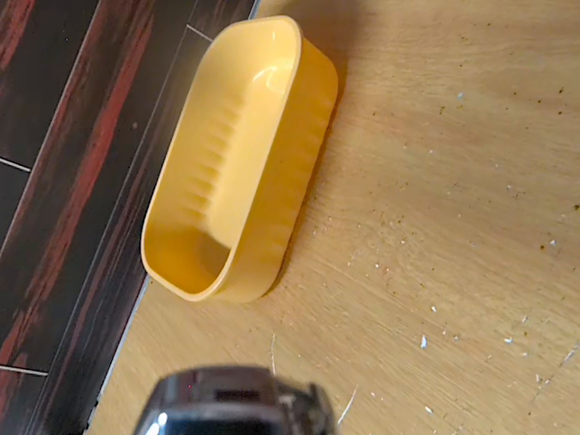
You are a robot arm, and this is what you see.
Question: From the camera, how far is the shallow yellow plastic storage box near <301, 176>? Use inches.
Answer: Its depth is about 19.1 in.

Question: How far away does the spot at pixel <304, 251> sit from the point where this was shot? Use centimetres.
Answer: Estimated at 48.0 cm.

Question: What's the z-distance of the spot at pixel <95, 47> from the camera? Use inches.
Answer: Estimated at 24.3 in.

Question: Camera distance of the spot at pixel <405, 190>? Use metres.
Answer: The camera is 0.424 m from the spot at pixel <405, 190>.

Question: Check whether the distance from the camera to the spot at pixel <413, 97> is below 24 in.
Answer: yes

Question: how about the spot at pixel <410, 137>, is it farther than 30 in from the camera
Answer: no

